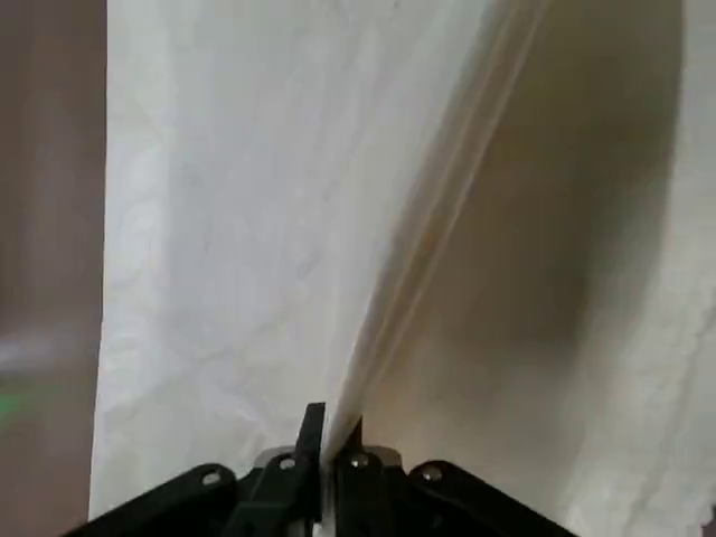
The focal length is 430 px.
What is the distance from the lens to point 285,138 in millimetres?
229

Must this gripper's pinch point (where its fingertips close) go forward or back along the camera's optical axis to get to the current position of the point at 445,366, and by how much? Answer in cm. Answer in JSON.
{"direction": "forward", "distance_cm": 3.2}

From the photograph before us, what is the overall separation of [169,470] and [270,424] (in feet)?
0.409

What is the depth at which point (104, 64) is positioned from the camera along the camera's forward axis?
335 millimetres

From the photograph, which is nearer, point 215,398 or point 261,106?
point 261,106

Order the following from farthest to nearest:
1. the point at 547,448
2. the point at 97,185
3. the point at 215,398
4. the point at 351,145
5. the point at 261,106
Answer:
the point at 97,185
the point at 215,398
the point at 261,106
the point at 351,145
the point at 547,448

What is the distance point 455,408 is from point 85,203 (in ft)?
1.170

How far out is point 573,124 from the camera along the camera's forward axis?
15.5cm

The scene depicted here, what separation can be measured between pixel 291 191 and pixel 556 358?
150 millimetres

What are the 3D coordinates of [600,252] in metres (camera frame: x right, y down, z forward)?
(0.086, -0.007, 0.154)

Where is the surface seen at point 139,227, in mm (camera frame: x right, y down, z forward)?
(-163, -32, 319)

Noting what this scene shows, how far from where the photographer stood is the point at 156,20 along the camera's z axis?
0.284m

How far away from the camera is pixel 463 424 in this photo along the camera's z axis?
0.184 meters

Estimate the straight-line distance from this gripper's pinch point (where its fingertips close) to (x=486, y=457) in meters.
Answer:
0.069

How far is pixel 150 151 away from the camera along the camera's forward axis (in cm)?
30.1

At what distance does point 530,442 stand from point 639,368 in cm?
5.1

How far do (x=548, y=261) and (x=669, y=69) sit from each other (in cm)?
7.1

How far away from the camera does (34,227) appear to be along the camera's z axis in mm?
456

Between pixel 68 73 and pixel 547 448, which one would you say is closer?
pixel 547 448

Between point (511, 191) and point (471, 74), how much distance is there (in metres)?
0.047

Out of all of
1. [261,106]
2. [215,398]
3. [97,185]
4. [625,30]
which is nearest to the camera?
[625,30]

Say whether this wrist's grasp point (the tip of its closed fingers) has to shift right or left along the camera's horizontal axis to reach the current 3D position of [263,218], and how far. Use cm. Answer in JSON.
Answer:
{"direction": "left", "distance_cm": 4.6}

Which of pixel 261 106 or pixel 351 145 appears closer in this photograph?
pixel 351 145

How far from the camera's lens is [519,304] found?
17.2 cm

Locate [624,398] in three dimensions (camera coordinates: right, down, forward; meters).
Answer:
(0.092, 0.044, 0.149)

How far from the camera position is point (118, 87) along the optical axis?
0.323 metres

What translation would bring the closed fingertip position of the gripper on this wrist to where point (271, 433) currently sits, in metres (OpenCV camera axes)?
(-0.044, 0.043, 0.103)
